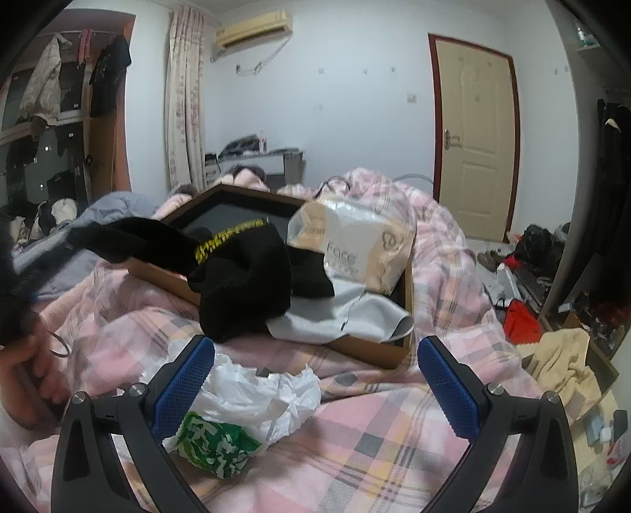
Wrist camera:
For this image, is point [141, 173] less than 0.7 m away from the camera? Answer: No
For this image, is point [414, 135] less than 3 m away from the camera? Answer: Yes
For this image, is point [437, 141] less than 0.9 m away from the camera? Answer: No
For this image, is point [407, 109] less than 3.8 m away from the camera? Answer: Yes
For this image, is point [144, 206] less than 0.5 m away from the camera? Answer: No
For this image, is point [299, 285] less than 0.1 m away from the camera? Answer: No
